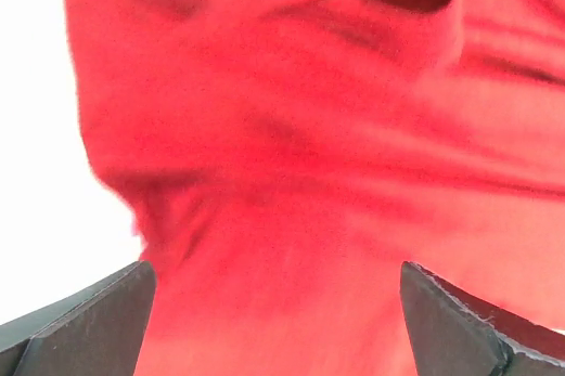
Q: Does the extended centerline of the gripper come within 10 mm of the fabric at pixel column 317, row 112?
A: no
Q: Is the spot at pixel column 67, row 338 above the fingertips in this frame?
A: no
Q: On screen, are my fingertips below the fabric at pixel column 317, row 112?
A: yes
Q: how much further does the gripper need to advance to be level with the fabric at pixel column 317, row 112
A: ~69 mm
